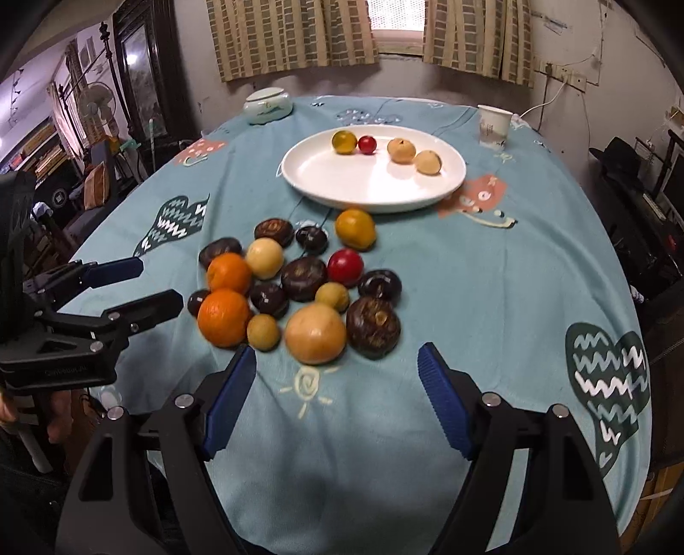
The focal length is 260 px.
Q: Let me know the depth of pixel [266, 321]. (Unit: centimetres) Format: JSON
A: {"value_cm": 19.4}
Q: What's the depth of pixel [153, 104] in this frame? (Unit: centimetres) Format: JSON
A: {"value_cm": 109.3}
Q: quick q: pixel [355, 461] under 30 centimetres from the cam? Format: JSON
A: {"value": true}
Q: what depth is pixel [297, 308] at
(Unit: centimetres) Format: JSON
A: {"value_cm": 22.4}
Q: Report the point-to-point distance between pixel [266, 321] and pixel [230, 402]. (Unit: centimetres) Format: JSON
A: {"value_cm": 11.5}
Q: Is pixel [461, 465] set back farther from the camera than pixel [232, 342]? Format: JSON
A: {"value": false}
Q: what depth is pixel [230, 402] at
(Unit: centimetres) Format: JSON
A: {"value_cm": 8.0}
